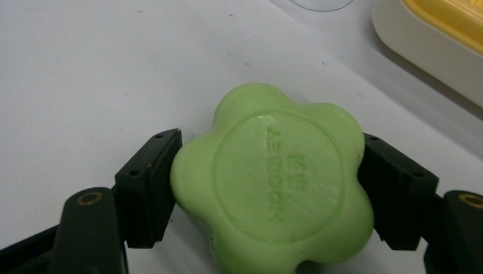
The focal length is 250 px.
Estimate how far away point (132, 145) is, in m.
0.110
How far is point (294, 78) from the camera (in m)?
0.119
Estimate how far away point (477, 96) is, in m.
0.103
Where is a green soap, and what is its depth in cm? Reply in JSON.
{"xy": [263, 174], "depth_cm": 6.3}
